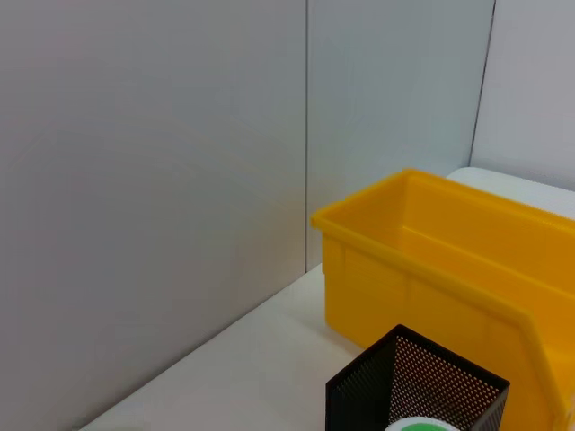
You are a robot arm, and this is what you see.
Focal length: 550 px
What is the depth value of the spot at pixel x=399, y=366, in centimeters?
The spot at pixel x=399, y=366 sits about 35.2 cm away.
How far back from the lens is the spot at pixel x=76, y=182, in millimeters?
348 mm or so.
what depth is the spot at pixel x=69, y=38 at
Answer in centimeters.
It's 31.8 cm away.
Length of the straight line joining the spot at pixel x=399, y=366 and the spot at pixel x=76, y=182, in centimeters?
Around 23.6 cm.
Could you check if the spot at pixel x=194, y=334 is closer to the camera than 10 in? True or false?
false
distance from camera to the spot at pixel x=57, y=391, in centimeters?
Roughly 38.7 cm from the viewpoint.
